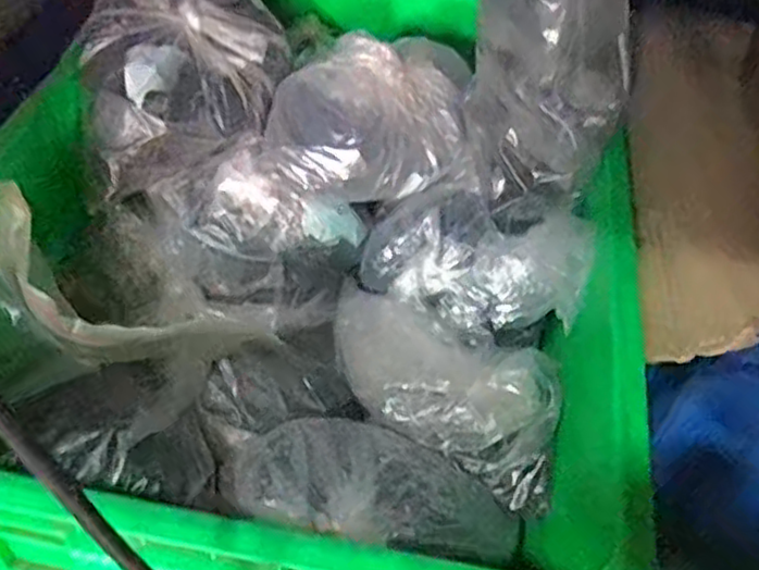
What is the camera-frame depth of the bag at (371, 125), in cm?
59.4
